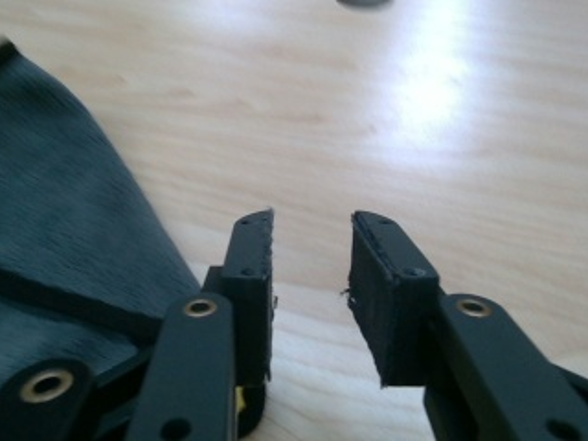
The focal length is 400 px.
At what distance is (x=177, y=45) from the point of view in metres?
0.28

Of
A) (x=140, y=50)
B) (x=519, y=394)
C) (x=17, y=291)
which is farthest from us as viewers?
(x=140, y=50)

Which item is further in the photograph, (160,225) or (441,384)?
(160,225)

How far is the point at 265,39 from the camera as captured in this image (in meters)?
0.29

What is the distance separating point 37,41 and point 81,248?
20.1 centimetres

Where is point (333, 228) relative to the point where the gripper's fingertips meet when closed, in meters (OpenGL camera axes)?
(0.014, 0.002, -0.083)

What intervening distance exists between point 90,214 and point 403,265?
6.39 inches

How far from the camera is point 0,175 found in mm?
199

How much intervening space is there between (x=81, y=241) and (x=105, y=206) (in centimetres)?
2.1

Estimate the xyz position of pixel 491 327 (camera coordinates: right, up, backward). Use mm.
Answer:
(32, -18, -66)

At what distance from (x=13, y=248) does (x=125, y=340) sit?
2.91 inches

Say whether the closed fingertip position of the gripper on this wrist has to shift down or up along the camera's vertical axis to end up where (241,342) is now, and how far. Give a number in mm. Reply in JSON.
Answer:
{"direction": "down", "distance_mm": 18}

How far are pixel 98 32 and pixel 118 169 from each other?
15.6 centimetres

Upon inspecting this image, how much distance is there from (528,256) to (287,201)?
11.7 cm

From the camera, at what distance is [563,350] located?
16.4 cm

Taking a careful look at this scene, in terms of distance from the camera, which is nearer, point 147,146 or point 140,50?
point 147,146

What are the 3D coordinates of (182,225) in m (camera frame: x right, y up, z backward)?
(-0.055, -0.002, -0.195)

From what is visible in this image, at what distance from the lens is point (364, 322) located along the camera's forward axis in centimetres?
9.4

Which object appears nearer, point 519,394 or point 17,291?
point 519,394

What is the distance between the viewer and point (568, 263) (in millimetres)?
187

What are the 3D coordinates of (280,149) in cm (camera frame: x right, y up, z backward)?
(-0.8, 4.0, -22.6)

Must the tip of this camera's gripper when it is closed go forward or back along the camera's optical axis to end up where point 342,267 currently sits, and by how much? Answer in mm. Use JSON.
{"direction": "forward", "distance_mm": 71}

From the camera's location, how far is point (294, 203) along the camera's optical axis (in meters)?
0.20

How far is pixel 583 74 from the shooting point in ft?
0.89

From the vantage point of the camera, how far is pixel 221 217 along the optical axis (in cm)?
19.8

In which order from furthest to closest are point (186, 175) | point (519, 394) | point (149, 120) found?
point (149, 120) → point (186, 175) → point (519, 394)

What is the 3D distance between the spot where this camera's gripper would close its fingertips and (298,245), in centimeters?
7.7
